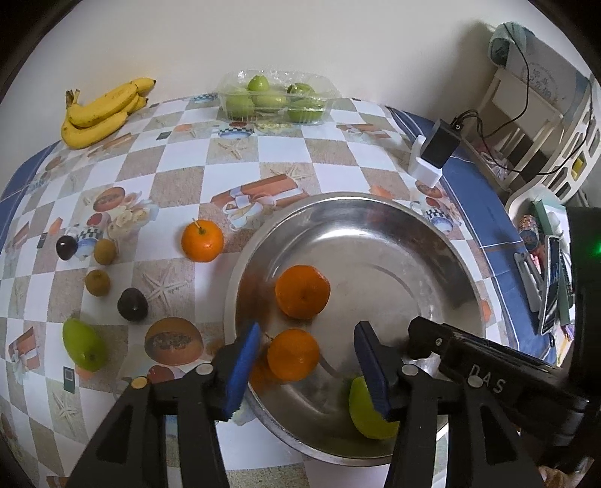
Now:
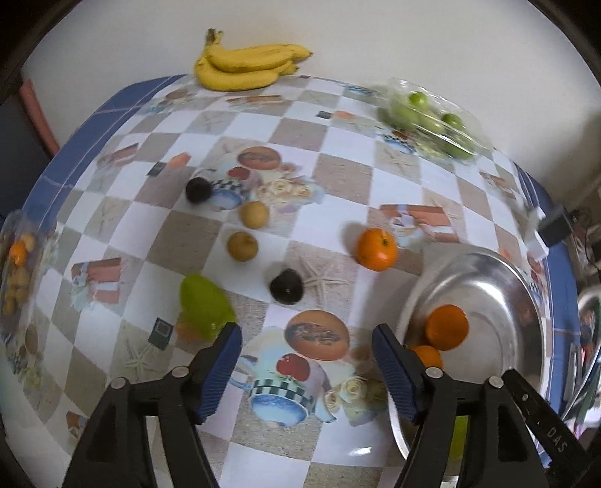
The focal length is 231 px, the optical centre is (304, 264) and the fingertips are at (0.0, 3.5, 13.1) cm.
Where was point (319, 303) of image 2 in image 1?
[166, 311]
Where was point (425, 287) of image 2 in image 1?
[248, 261]
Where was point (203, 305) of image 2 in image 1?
[76, 343]
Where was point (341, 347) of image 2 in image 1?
[195, 346]
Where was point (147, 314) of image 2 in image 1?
[57, 366]
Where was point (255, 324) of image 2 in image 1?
[122, 347]
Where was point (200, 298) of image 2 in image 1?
[74, 338]
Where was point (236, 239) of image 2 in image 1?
[88, 278]
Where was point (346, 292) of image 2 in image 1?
[187, 292]
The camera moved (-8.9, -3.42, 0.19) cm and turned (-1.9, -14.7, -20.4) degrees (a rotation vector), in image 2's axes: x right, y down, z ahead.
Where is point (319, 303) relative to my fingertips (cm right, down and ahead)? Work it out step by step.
Match in image 1: (166, 311)
Lens distortion: too large to triangulate
Depth by eye: about 18.9 cm
Right of the camera = (x - centre x) * depth / focal length = (319 - 304) * 18.9 / 231 = 1.2 cm
Down from the camera = (y - centre y) * depth / focal length = (303 - 264) * 18.9 / 231 = 3.2 cm
Offset = (right, down, depth) - fingertips = (1.2, 3.2, 18.9) - (0.0, 3.5, 13.1) = (1.2, -0.3, 5.8) cm
Would the fingertips close on that exact spot? no
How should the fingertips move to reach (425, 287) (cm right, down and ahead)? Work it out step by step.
Match in image 1: (248, 261)
Lens distortion: too large to triangulate
Depth by eye: about 16.8 cm
Right of the camera: about 9.7 cm
Down from the camera: about 1.9 cm
Offset = (right, down, depth) - fingertips = (9.7, 1.9, 16.8) - (0.0, 3.5, 13.1) = (9.7, -1.6, 3.7) cm
Would the fingertips close on that exact spot? no
